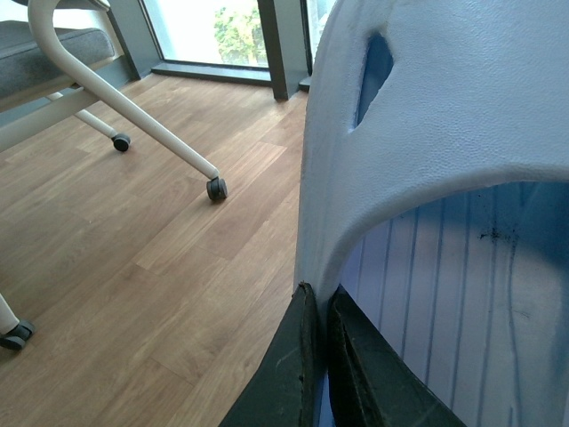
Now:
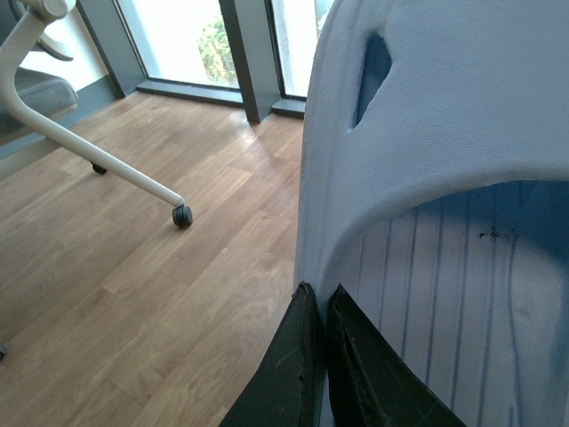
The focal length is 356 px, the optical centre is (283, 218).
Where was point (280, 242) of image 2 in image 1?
hidden
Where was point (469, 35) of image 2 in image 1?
moved
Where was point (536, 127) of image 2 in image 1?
on the gripper
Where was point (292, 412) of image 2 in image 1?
on the gripper
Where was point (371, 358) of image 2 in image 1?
on the gripper
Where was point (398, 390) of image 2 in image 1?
on the gripper
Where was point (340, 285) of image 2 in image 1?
on the gripper
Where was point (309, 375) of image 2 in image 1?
on the gripper
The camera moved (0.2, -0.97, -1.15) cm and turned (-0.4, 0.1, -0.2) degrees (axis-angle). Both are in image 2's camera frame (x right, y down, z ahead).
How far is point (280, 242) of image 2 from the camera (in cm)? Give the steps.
Same point in image 1: hidden, so can't triangulate
Depth by eye ≈ 81.0 cm
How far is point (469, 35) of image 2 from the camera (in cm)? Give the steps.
Same point in image 1: it moved, so can't triangulate
Depth by eye ≈ 6.9 cm
